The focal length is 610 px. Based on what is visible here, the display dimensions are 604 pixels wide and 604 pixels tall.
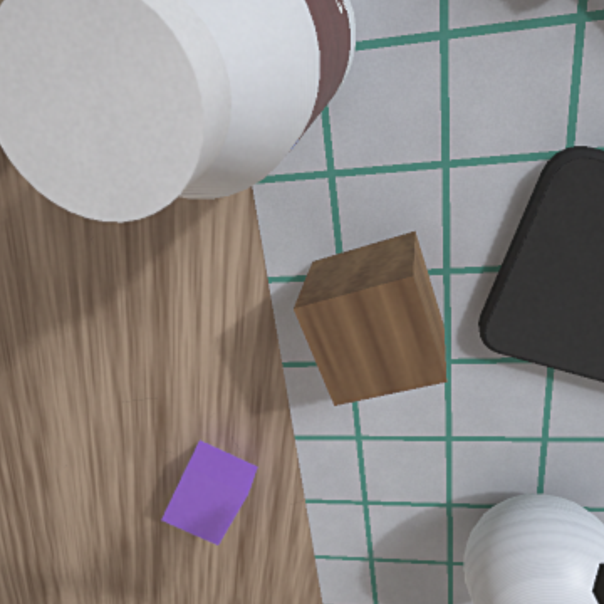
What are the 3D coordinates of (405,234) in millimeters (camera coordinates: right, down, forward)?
(34, -22, 203)

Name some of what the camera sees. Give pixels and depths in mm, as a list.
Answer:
- ball (541, 572): 197 mm
- block (373, 321): 179 mm
- bottle (160, 76): 78 mm

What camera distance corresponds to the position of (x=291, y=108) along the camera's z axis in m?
0.107

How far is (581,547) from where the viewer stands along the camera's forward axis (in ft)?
0.655

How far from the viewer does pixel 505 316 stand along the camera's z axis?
20.1cm

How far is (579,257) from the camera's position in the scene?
188 millimetres

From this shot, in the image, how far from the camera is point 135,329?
240mm

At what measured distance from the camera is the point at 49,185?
0.285 feet

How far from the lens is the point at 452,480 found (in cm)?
24.5

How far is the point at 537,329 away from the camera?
0.201 metres

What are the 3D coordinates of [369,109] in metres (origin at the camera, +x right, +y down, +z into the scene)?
(0.020, -0.057, 0.189)
